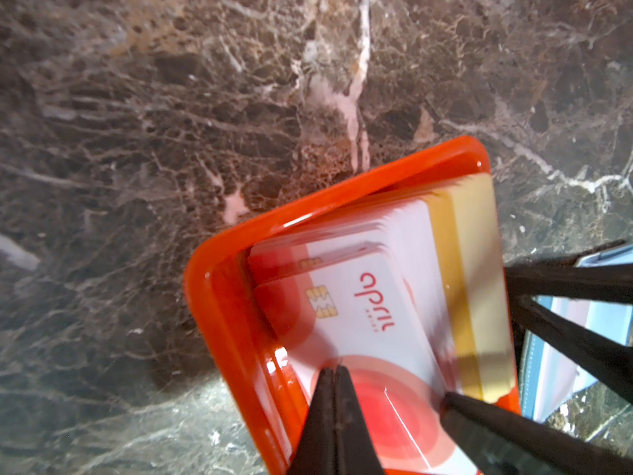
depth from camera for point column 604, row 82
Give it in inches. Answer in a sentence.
Point column 604, row 82 sits 6.3 inches from the camera.

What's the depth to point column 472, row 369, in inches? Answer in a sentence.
The distance from the camera to point column 472, row 369 is 3.8 inches.

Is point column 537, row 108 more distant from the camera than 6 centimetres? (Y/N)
Y

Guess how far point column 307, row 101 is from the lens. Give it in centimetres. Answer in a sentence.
Along the camera's viewing axis, point column 307, row 101 is 10.1 centimetres out.

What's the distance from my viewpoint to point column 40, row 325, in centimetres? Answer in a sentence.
Point column 40, row 325 lies at roughly 8.7 centimetres from the camera.

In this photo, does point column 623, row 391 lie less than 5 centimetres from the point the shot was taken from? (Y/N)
N

